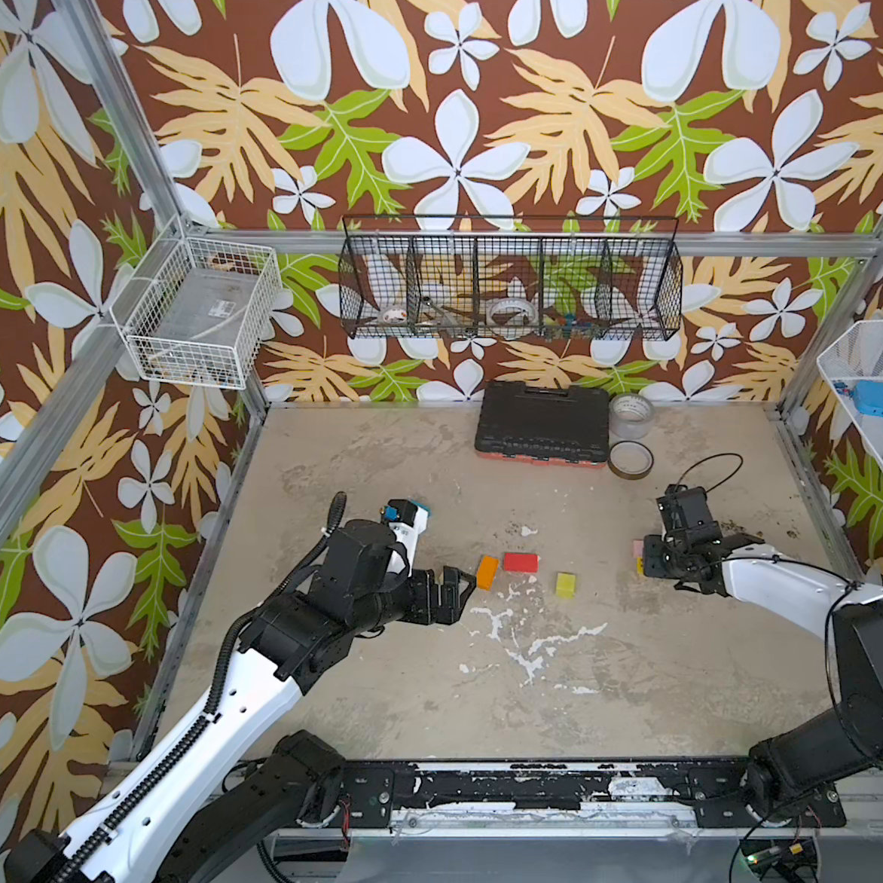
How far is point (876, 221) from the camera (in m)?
0.941
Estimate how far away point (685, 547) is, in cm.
75.4
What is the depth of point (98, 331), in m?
0.743
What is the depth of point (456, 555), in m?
0.992
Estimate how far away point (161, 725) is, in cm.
82.8
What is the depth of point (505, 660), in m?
0.877
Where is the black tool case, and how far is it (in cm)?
(517, 421), 114.9 cm
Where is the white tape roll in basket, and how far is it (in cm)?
(504, 310), 100.2 cm
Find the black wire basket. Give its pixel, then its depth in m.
(432, 276), 0.991 m
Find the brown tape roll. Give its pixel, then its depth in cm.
(627, 459), 112.0 cm
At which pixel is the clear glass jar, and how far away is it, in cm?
(629, 415), 120.2 cm
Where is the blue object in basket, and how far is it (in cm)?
(874, 397), 87.3 cm
